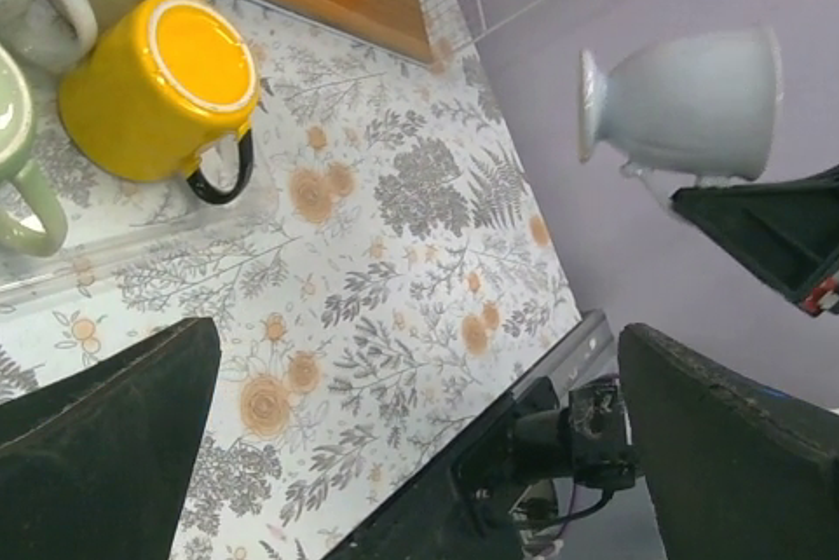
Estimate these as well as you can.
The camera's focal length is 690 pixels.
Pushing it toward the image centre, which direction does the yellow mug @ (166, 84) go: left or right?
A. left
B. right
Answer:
B.
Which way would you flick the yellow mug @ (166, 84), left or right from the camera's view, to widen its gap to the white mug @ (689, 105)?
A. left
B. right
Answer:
A.
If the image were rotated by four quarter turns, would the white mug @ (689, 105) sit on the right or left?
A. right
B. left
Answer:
A.
